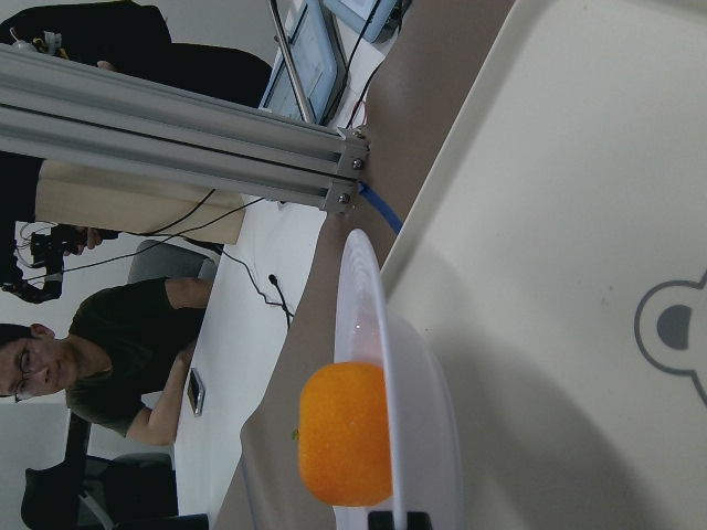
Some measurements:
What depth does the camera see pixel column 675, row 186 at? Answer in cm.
roughly 19.9 centimetres
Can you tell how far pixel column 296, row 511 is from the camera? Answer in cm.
roughly 47.6 centimetres
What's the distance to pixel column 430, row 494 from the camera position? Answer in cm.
roughly 17.4 centimetres
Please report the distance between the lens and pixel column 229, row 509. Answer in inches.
roughly 25.7 inches
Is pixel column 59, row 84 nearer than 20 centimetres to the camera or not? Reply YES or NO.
NO
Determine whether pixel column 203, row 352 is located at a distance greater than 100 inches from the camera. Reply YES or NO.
NO
